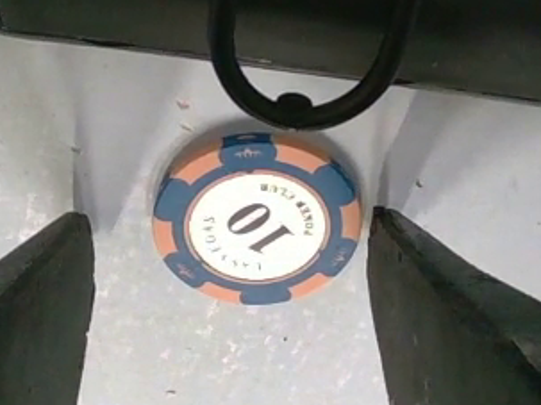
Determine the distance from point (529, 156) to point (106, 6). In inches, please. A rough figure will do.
3 inches

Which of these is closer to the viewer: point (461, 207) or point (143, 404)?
Point (461, 207)

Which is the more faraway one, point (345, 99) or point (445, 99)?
Point (445, 99)

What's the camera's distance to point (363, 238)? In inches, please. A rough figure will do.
6 inches

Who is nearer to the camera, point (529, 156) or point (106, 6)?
Point (106, 6)

